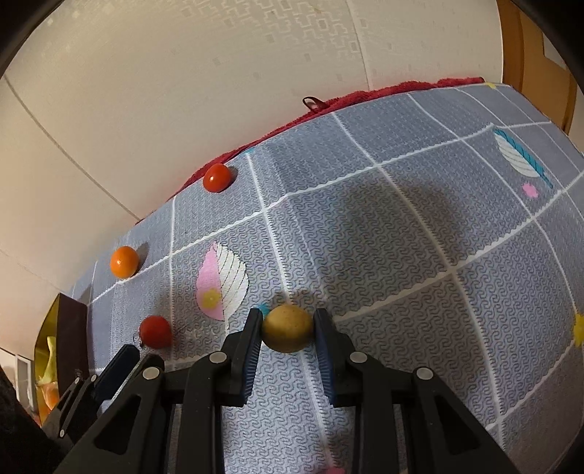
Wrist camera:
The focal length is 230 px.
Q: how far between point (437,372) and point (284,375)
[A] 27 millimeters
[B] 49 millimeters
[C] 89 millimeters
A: [C]
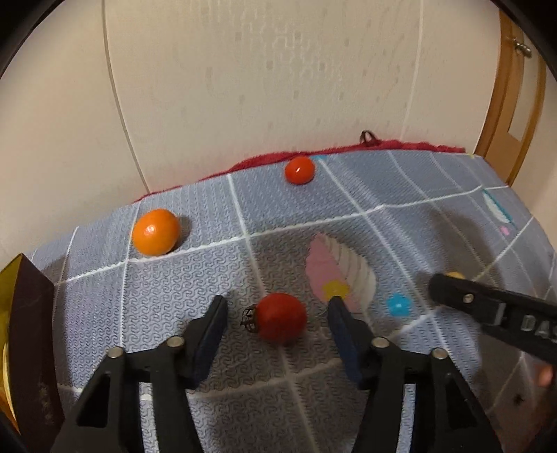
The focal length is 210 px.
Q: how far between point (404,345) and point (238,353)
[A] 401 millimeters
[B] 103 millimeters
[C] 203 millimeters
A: [B]
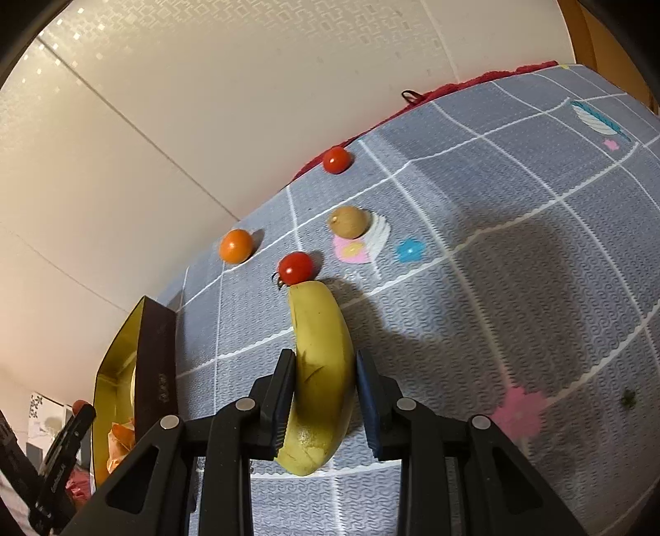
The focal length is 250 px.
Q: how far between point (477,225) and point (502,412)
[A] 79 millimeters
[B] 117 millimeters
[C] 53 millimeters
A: [B]
